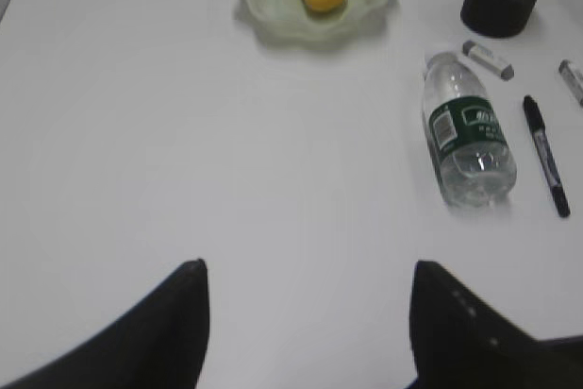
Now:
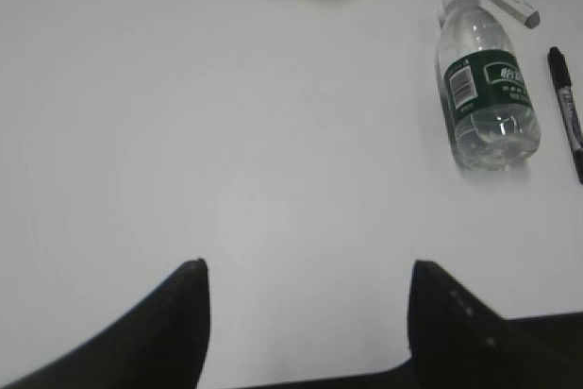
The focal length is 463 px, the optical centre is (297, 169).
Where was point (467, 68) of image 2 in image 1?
[447, 113]
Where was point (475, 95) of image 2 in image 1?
[456, 136]
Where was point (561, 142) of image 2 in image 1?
[539, 179]
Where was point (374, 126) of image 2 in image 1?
[367, 168]
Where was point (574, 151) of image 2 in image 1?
[552, 187]
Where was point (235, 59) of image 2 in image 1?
[240, 112]
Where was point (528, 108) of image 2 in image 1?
[504, 146]
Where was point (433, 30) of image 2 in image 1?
[418, 85]
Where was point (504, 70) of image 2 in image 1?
[479, 113]
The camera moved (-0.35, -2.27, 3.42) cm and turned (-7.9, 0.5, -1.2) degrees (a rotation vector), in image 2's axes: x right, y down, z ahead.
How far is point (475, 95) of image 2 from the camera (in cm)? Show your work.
Match in image 1: (456, 136)
Lens distortion: small
Without the rotation = (456, 136) rotated by (7.9, -0.5, 1.2) degrees = (456, 74)
Parallax in y = 74 − 95 = -21 px
Pixels from centre = 74 − 169 = -95 px
Depth = (focal length × move down − pixels from centre × move ahead) / parallax = (463 × (-2.27) − (-95) × 3.42) / (-21) = (-1051.01 − (-324.9)) / (-21) = -726.11 / (-21) = 34.6 cm
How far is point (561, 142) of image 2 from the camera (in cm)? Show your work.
Match in image 1: (539, 179)
Lens distortion: small
Without the rotation = (539, 179) rotated by (7.9, -0.5, 1.2) degrees = (536, 120)
Parallax in x = 536 − 561 = -25 px
Pixels from centre = 536 − 297 = 239 px
Depth = (focal length × move right − pixels from centre × move ahead) / parallax = (463 × (-0.35) − 239 × 3.42) / (-25) = (-162.05 − 817.38) / (-25) = -979.43 / (-25) = 39.2 cm
